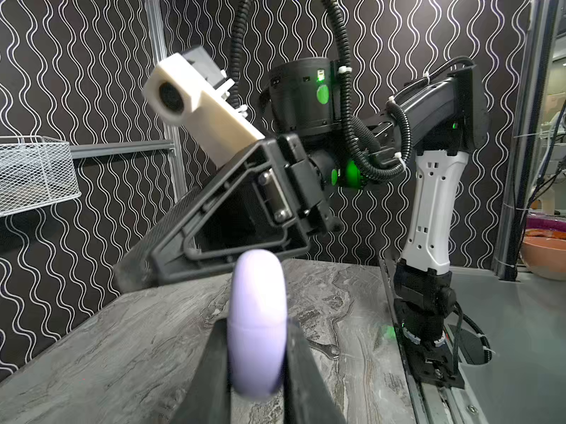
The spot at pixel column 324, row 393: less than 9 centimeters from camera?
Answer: yes
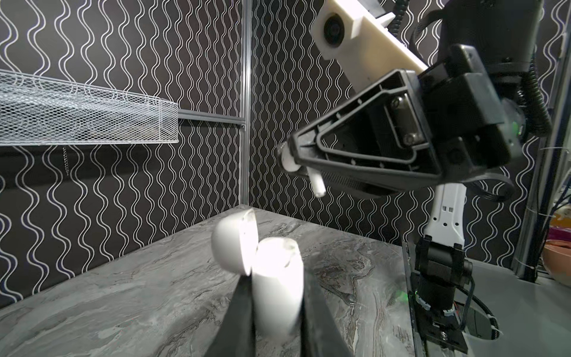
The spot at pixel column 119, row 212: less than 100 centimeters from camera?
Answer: yes
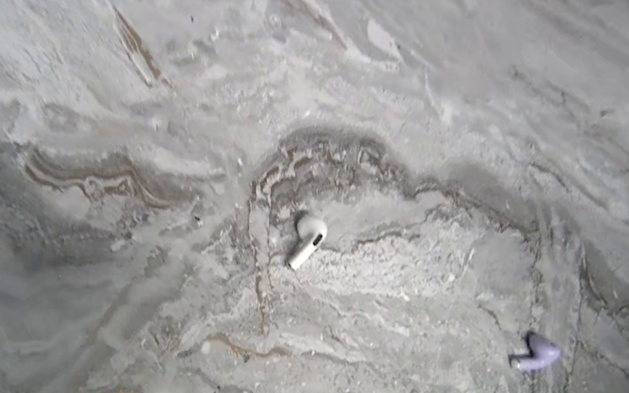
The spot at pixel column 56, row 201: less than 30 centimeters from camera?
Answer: yes
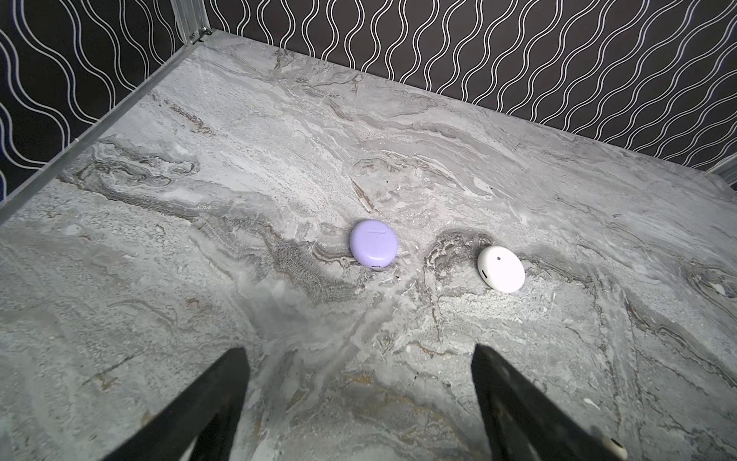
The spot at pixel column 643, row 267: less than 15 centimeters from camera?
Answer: no
